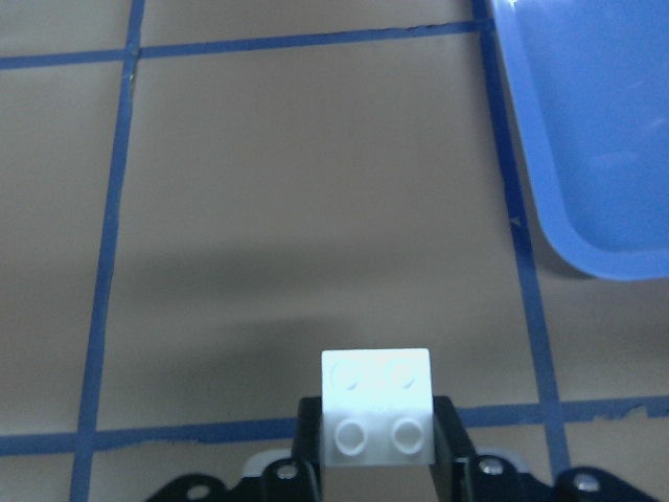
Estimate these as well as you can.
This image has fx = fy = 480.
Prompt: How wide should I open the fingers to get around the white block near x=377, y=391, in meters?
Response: 0.031

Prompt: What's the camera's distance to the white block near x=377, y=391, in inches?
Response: 5.5

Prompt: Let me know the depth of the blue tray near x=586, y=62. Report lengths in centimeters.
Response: 30.6

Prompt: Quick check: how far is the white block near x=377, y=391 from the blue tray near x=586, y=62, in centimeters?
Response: 27.4

